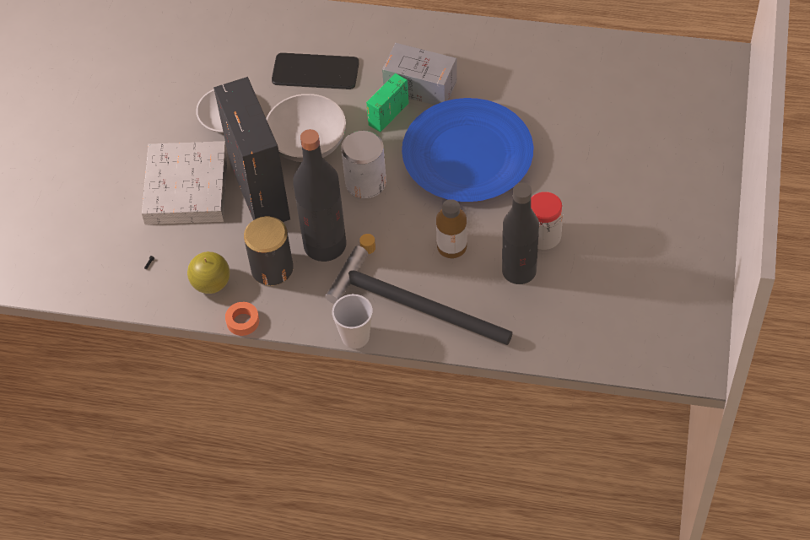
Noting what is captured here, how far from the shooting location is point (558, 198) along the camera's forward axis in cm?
267.3

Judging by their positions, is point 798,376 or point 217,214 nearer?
point 217,214

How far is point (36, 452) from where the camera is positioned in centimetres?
344.7

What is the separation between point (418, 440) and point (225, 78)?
3.077 feet

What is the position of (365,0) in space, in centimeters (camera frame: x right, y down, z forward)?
(-10.4, -71.6, 416.1)

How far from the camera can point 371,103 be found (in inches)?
111.94

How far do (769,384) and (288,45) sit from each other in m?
1.316

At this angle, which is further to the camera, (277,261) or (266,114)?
(266,114)

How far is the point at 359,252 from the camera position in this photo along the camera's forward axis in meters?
2.712

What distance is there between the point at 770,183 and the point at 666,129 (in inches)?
22.21

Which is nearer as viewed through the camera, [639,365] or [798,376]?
[639,365]

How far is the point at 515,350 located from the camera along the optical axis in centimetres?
262.1

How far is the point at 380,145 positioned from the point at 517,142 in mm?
274

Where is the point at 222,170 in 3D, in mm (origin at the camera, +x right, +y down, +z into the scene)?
(-328, -180, 2814)

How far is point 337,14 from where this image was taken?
305.9 centimetres

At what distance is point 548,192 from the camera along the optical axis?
2.681 meters

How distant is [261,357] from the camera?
3560mm

